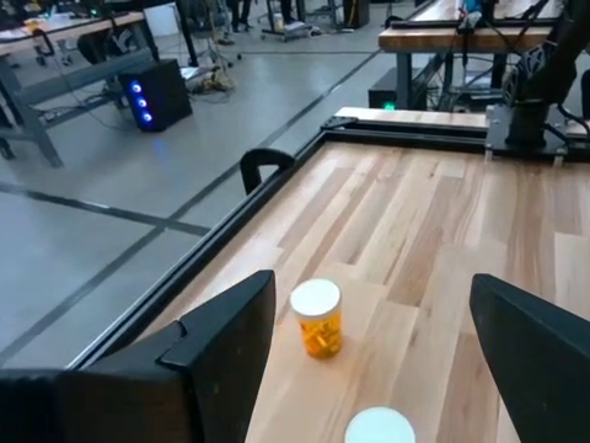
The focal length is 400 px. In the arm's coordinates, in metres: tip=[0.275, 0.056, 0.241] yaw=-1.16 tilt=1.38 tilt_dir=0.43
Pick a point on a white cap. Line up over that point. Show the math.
White cap: at (380, 425)
Going straight down, the gripper lands: below the image
Offset right in the image: about -0.001 m
Offset up in the image: about 0.070 m
Image right, in the arm's axes = (cos(yaw), sin(yaw)) = (cos(-1.16), sin(-1.16)) = (0.399, -0.917)
Image up, in the arm's axes = (-sin(yaw), cos(yaw)) = (0.917, 0.399)
Move = offset right * image right + offset up * image up = -0.001 * (0.399, -0.917) + 0.070 * (0.917, 0.399) = (0.064, 0.029) m
Goal = tip + move = (0.275, 0.056) + (0.064, 0.029) = (0.339, 0.085) m
Length of the move = sqrt(0.064^2 + 0.029^2) = 0.070 m
Lined up to begin with (within 0.02 m)? 0.070 >= 0.02, so no
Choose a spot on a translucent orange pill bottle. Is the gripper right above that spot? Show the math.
Translucent orange pill bottle: at (314, 299)
Going straight down, the gripper lands: below the image
Offset right in the image: about -0.051 m
Offset up in the image: about 0.185 m
Image right, in the arm's axes = (cos(yaw), sin(yaw)) = (cos(-1.16), sin(-1.16)) = (0.399, -0.917)
Image up, in the arm's axes = (-sin(yaw), cos(yaw)) = (0.917, 0.399)
Move = offset right * image right + offset up * image up = -0.051 * (0.399, -0.917) + 0.185 * (0.917, 0.399) = (0.149, 0.121) m
Goal = tip + move = (0.275, 0.056) + (0.149, 0.121) = (0.424, 0.177) m
Length of the move = sqrt(0.149^2 + 0.121^2) = 0.192 m
Lined up (within 0.02 m)? 0.192 >= 0.02, so no
